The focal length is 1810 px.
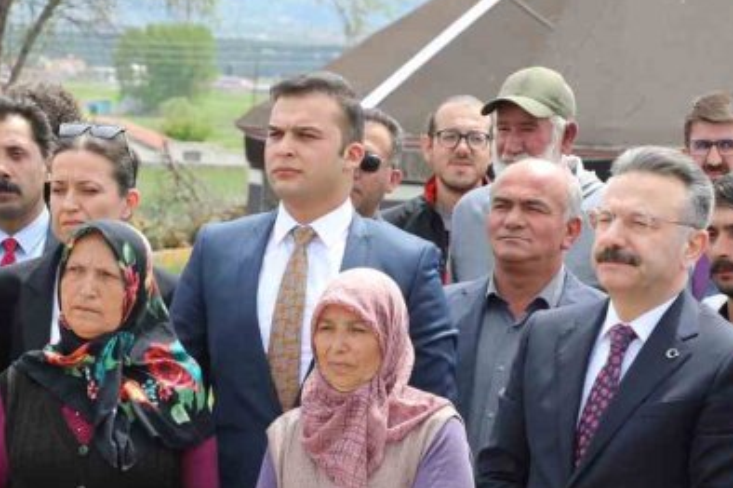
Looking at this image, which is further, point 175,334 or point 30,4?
point 30,4

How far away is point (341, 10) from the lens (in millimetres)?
21056

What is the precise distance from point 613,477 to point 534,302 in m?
1.00

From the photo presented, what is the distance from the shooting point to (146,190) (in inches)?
972

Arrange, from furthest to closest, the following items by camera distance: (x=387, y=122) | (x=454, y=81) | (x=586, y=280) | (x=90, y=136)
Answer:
(x=454, y=81), (x=387, y=122), (x=586, y=280), (x=90, y=136)

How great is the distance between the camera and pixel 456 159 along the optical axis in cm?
680

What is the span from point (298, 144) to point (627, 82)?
21.3 ft

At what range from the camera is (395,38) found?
11864mm

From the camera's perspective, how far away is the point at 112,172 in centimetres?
496

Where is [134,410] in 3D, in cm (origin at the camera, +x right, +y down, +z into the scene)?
(-56, 40, 433)

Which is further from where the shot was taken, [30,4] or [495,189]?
[30,4]

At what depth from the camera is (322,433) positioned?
13.9 feet

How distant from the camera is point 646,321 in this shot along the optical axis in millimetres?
4290

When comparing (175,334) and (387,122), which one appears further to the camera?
(387,122)

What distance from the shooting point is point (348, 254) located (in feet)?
15.5

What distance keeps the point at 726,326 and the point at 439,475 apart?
743 millimetres

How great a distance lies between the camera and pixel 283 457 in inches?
170

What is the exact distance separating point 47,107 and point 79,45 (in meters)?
15.5

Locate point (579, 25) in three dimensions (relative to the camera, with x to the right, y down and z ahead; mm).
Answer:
(1323, -1360, 11569)

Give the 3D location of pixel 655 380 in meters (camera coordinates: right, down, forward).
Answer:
(0.65, 0.31, 4.16)

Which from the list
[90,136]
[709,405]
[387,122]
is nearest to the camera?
[709,405]

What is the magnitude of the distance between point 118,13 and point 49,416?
17216 mm

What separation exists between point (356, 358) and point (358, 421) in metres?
0.15
